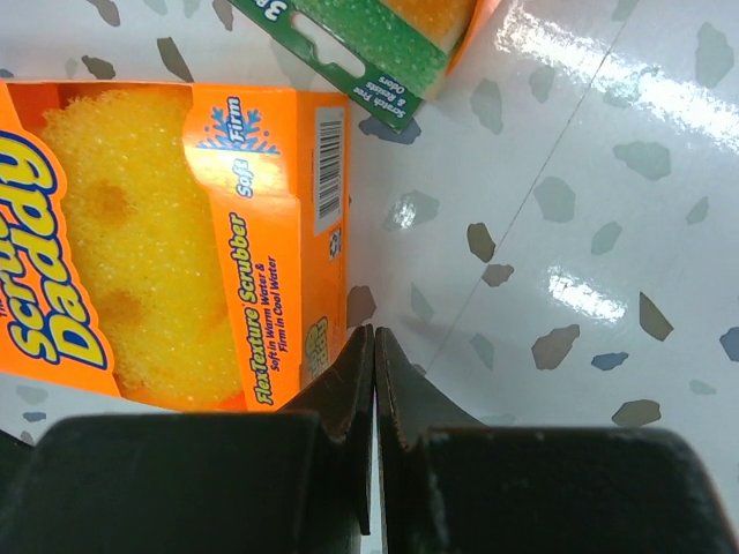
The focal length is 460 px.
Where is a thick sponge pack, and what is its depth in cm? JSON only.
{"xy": [134, 207], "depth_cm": 13.0}
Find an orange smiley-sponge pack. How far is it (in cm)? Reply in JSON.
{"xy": [173, 214], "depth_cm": 12.7}
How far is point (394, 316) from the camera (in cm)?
16.8
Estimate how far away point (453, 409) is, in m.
0.083
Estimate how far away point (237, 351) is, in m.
0.138
